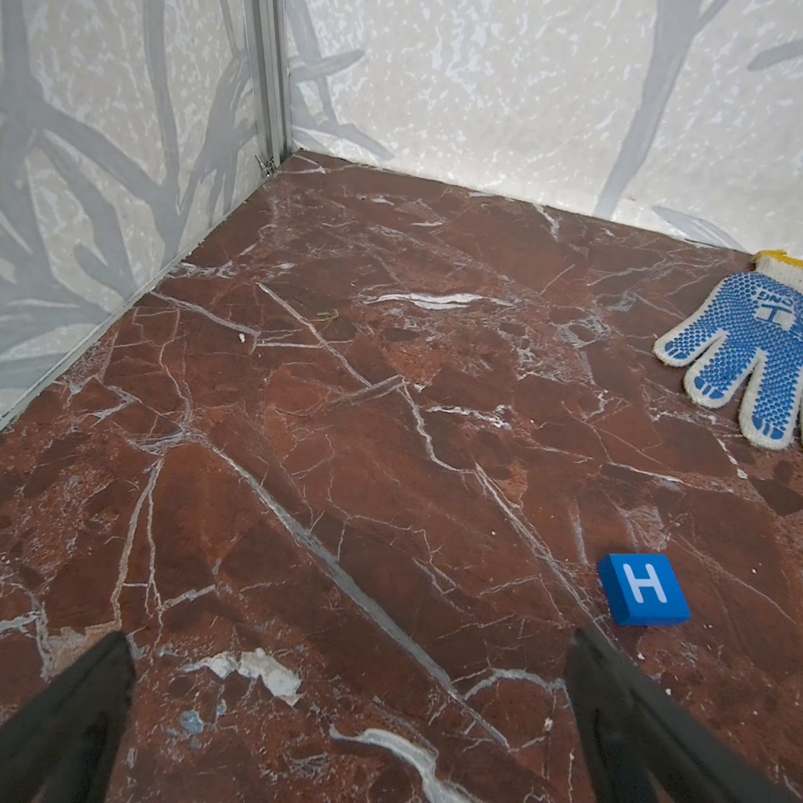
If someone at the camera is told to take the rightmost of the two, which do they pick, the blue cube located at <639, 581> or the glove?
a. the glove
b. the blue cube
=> a.
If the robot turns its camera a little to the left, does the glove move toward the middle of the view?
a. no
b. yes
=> a.
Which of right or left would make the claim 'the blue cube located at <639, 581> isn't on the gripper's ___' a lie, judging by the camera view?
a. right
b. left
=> a.
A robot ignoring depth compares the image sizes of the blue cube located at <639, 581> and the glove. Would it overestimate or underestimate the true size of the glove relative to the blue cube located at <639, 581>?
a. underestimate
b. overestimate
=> a.
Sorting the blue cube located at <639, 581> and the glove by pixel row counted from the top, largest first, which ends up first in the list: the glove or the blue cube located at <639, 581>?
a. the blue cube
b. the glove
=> a.
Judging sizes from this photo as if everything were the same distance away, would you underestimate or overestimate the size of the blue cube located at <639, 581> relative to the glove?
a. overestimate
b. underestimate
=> a.
